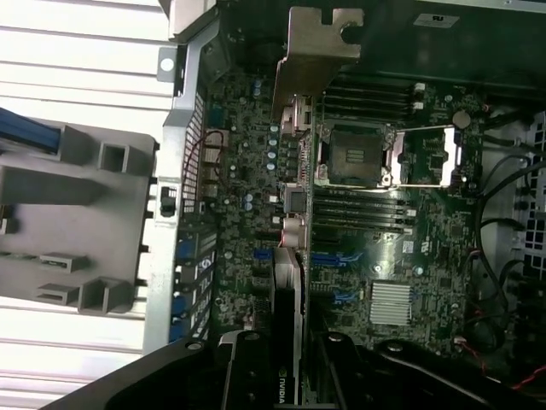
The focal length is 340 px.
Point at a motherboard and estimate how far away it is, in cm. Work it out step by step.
Location: (384, 245)
Edges: (209, 204), (473, 219)
Span in the image = sqrt((473 - 209)^2 + (219 - 204)^2) = 264 px
True span: about 29.2 cm
Distance = focal length * true span / span in the image = 340 * 29.2 / 264 = 37.6 cm
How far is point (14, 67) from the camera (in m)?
0.390
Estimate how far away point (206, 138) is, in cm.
33.9
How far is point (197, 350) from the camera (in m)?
0.097
